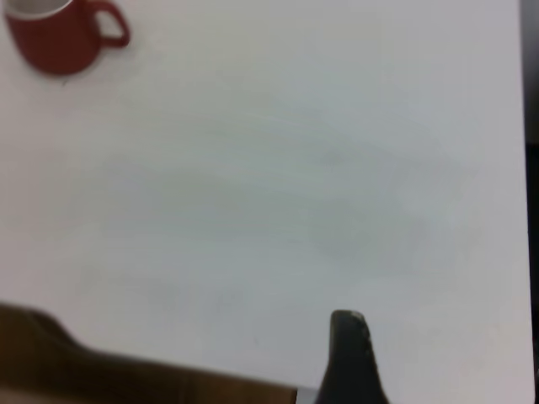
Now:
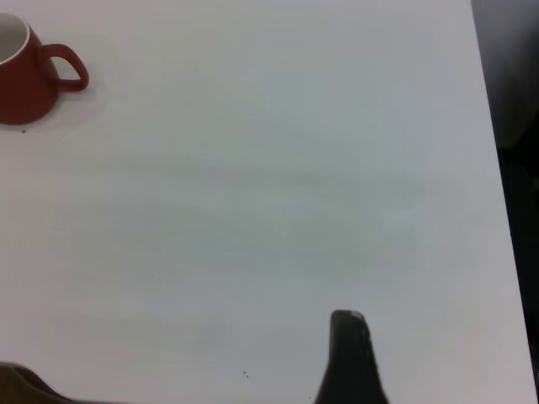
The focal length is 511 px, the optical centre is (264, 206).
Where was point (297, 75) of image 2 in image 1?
[335, 52]
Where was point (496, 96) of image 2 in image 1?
[531, 91]
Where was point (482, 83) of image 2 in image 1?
[518, 79]
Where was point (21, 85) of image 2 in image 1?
[66, 37]
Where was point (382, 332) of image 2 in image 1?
[389, 313]
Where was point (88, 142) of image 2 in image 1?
[125, 99]
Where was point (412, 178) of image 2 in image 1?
[436, 167]
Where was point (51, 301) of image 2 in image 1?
[79, 248]
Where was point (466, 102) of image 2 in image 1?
[500, 96]
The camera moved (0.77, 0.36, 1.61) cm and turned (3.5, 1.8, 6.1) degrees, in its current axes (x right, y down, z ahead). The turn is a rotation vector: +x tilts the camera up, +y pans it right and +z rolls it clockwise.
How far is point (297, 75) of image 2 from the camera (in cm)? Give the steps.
Match in image 1: (335, 52)
Lens distortion: small
With the camera's turn undone = (335, 52) rotated by (-3.5, -1.8, -6.1) degrees = (303, 80)
Disparity in x = 303 − 297 = 6 px, too small to triangulate
Estimated depth ≈ 60.9 cm
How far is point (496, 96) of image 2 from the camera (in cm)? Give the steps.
Match in image 1: (531, 91)
Lens distortion: small
With the camera's turn undone = (531, 91) rotated by (-3.5, -1.8, -6.1) degrees = (496, 99)
Disparity in y = 99 − 96 = 3 px, too small to triangulate
Estimated depth ≈ 93.3 cm
